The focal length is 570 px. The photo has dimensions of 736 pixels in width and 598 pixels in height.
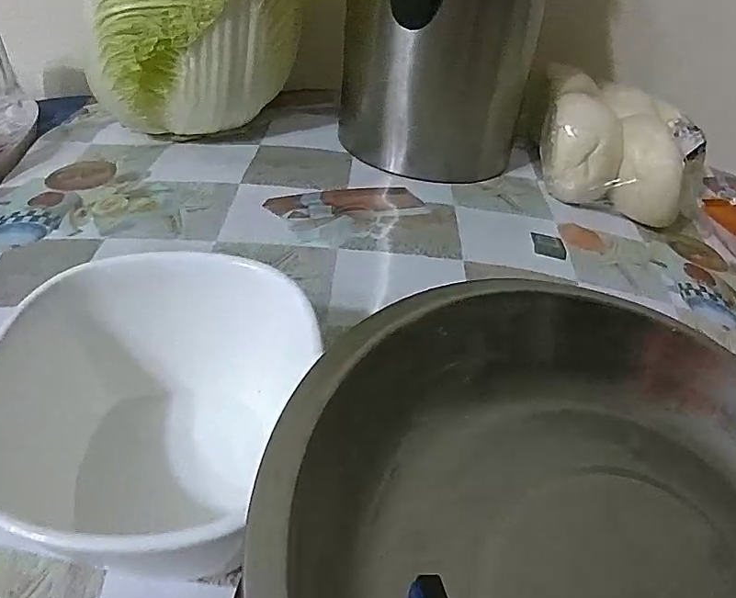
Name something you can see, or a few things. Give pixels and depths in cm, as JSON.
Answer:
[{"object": "steel basin", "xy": [580, 515], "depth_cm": 16.0}, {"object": "white square bowl", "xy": [139, 433], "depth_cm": 20.5}]

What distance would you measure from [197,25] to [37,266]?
173 millimetres

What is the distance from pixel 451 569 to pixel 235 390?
0.11 metres

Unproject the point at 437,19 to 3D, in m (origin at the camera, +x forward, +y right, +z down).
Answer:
(0.312, 0.043, -0.173)

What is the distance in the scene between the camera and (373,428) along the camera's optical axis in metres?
0.15

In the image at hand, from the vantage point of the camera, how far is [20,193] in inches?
13.17

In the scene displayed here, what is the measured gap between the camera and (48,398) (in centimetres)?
17.6

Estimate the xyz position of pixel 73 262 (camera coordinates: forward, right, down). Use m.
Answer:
(0.281, -0.160, -0.028)

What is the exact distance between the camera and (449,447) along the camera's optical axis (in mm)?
166

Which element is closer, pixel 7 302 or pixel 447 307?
pixel 447 307

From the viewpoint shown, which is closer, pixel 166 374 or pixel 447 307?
pixel 447 307

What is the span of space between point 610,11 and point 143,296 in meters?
0.45

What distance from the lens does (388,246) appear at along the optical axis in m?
0.31

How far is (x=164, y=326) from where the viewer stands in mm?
202

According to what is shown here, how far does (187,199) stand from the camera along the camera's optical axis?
33.0 centimetres

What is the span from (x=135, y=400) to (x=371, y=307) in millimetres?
116

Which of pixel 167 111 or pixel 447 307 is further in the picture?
pixel 167 111

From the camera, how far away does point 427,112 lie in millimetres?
350
